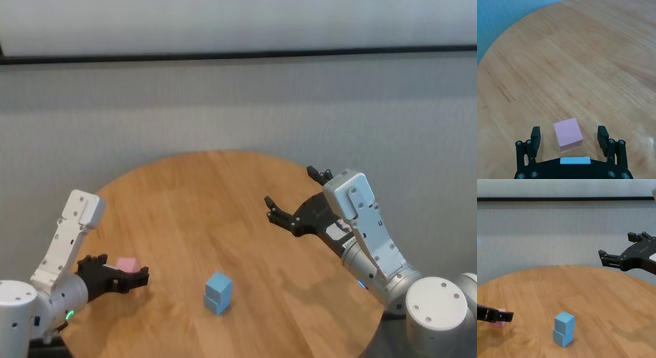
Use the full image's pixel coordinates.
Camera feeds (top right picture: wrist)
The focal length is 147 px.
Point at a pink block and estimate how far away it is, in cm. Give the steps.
Position in the image: (568, 133)
Edge pixels: (564, 120), (572, 148)
Span in pixels = sqrt((572 - 564)^2 + (148 - 120)^2) = 29 px
True span ≈ 3.7 cm
Distance = focal length * true span / span in pixels = 147 * 3.7 / 29 = 18.8 cm
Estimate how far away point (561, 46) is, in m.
0.31
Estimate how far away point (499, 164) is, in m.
0.19
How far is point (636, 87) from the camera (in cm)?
24.3
